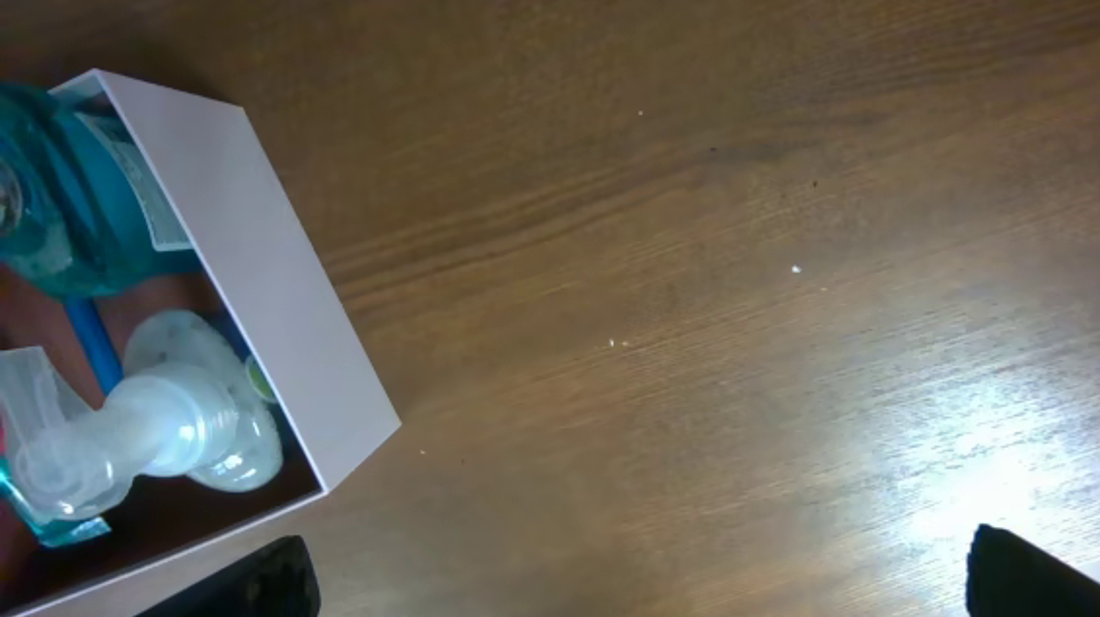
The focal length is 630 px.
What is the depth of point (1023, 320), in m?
0.346
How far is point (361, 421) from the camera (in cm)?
32.2
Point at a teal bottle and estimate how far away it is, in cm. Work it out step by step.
Pixel: (88, 218)
Edge pixels: (99, 111), (99, 294)
Span in the image = 294 - 111 = 183 px
Real span ≈ 7.1 cm
Distance = focal length × real span / span in the image = 630 × 7.1 / 183 = 24.4 cm
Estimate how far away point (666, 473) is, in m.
0.368
